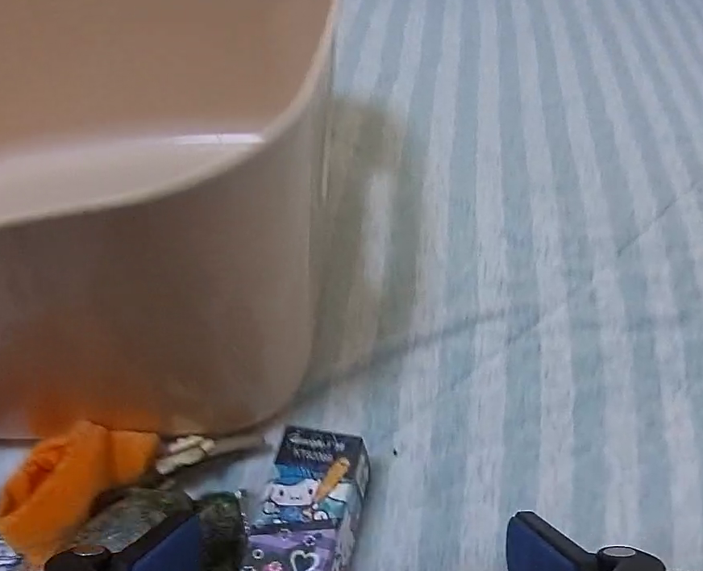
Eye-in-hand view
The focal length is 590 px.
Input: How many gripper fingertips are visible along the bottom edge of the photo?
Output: Two gripper fingertips are visible.
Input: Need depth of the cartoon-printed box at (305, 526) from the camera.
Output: 5.9 inches
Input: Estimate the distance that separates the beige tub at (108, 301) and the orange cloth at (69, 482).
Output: 2.4 inches
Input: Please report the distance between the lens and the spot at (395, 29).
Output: 14.9 inches
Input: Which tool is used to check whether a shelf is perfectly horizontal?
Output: A spirit level is used to check that.
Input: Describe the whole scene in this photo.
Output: A large beige tub sits on a pale blue and white striped fabric surface. In front of it are a bright orange item, a dark greenish item and a small box printed with a cartoon character. Two dark gripper tips reach in from the bottom edge.
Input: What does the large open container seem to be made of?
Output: It seems to be made of smooth, molded plastic.
